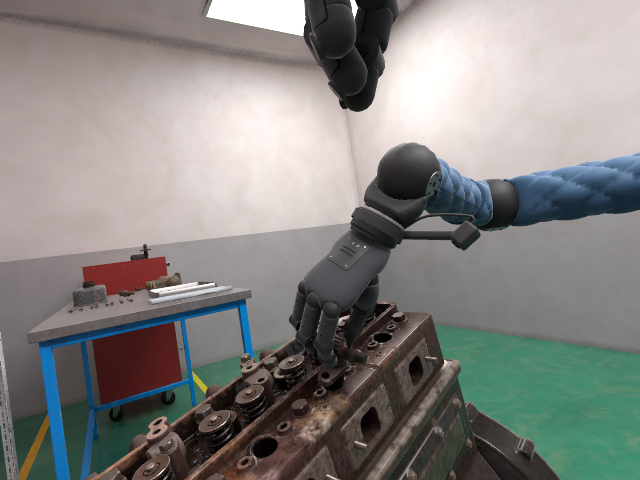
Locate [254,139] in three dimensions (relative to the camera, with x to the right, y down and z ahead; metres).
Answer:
(-0.652, -1.000, 3.578)

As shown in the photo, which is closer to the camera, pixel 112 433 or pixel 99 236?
pixel 112 433

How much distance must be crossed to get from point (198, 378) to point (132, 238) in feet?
4.11

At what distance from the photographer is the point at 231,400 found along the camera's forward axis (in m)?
0.52

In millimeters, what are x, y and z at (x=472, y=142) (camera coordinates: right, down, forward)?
(1207, -772, 2847)

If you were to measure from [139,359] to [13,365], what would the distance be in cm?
104.9

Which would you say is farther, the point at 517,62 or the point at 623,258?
the point at 517,62

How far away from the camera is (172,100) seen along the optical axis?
321.0 centimetres

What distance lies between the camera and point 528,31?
7.879 ft

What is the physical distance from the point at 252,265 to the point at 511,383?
7.602 feet

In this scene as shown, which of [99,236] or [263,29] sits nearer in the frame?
[99,236]

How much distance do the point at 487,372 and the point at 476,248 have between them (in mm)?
1097

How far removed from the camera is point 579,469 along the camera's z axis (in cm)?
123.6

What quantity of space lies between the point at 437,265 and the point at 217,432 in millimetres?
3122

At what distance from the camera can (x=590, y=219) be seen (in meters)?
2.22

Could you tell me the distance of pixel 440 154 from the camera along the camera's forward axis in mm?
3121

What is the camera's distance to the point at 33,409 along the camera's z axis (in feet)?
8.32

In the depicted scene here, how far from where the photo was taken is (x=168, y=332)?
2.34 meters

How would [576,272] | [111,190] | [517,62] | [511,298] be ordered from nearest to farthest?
[576,272] < [517,62] < [511,298] < [111,190]

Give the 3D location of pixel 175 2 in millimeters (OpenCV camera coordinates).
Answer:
(-1110, -1824, 2762)

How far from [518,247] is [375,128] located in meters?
1.90

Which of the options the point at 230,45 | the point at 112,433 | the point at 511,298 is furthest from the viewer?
the point at 230,45

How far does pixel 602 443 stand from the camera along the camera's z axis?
135.4 centimetres
